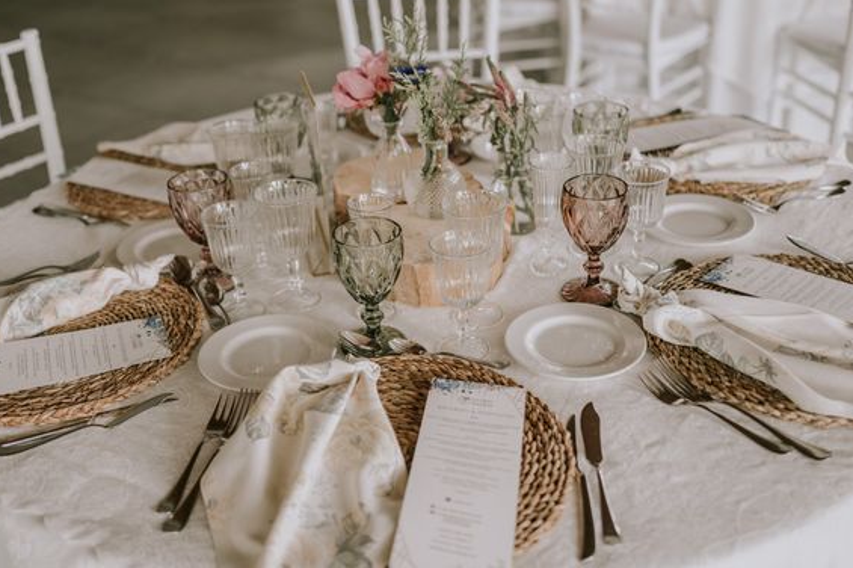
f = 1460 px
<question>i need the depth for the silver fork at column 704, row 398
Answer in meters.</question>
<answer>Around 1.652 meters.</answer>
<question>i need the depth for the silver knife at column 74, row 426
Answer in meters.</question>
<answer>Around 1.674 meters.</answer>
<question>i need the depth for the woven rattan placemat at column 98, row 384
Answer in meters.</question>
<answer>Around 1.734 meters.</answer>
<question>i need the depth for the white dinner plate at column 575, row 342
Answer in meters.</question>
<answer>Around 1.766 meters.</answer>
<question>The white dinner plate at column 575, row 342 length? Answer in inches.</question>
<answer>close to 6.7 inches</answer>
